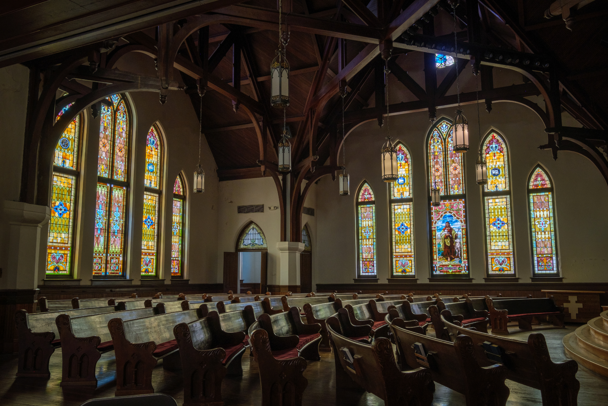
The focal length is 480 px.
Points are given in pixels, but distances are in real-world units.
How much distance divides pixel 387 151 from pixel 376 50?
5.83 ft

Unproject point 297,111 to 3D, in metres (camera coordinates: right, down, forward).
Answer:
(-0.19, -2.56, 13.59)

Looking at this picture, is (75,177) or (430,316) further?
(75,177)

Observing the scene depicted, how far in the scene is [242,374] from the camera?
5.13 m

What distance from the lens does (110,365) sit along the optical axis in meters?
5.64

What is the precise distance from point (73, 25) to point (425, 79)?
12453 mm

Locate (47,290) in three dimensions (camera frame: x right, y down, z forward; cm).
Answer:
(-529, 179, 995)

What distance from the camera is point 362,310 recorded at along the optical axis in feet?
22.1

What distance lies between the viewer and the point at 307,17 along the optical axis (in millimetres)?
7578

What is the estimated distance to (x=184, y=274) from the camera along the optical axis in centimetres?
1405

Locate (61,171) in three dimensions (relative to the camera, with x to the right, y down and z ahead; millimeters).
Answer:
(-5394, -696, 10766)

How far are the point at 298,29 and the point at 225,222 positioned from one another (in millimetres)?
8626

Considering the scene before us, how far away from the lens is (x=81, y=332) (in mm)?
4953

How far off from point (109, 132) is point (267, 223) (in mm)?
5221

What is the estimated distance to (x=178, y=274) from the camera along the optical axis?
14.0 metres

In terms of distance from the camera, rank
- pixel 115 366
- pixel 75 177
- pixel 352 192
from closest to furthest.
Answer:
pixel 115 366
pixel 75 177
pixel 352 192

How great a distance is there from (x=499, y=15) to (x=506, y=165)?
221 inches

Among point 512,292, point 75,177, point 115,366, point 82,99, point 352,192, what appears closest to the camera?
point 115,366

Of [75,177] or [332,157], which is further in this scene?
[332,157]

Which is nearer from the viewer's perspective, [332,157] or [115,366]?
[115,366]

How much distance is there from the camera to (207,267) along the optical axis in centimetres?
1490

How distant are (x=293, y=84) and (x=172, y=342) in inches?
368

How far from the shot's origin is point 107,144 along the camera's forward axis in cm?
1201
